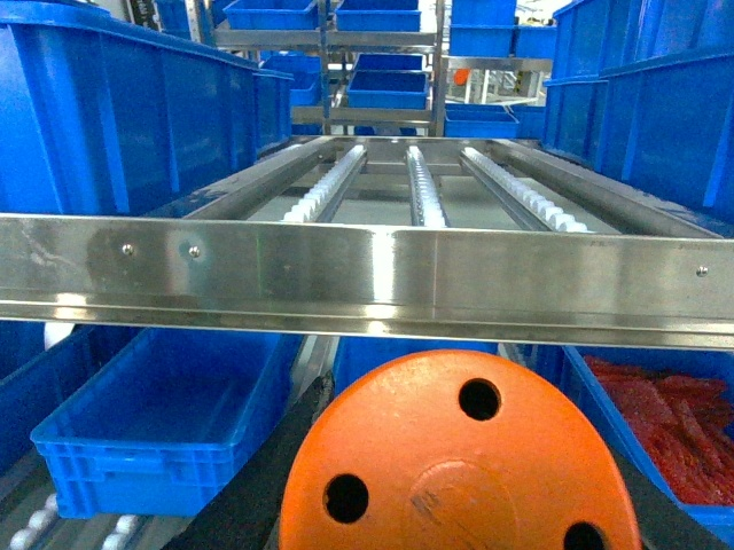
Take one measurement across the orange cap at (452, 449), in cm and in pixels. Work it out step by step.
Real size ≈ 4.3 cm
Edge pixels: (299, 449), (608, 449)
Size in the image = 608 - 299 = 309 px
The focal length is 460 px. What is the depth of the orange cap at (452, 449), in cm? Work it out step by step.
Depth = focal length × real size / size in the image = 460 × 4.3 / 309 = 6.4 cm
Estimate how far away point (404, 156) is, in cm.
122.1
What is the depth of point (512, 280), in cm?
37.3
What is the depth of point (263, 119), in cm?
94.9
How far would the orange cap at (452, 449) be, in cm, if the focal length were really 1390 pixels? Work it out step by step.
Depth = focal length × real size / size in the image = 1390 × 4.3 / 309 = 19.3 cm
